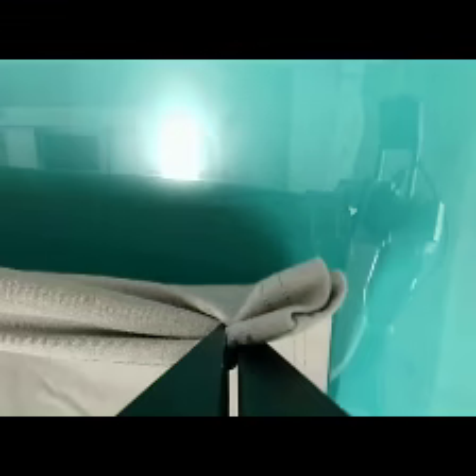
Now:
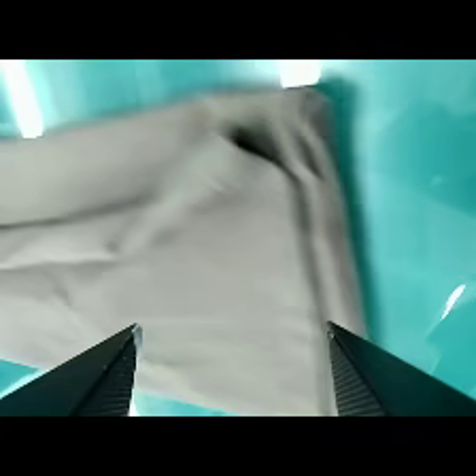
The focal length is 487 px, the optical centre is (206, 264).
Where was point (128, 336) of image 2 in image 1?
on the gripper
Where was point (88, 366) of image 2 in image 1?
on the gripper
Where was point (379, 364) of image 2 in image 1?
on the gripper
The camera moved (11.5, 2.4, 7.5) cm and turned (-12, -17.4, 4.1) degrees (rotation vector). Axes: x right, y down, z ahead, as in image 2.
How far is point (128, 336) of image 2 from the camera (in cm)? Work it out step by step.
In image 1: it moves with the camera, so can't triangulate
Depth by eye: about 15.5 cm
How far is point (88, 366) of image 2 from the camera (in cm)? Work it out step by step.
In image 1: it moves with the camera, so can't triangulate
Depth by eye: about 13.1 cm
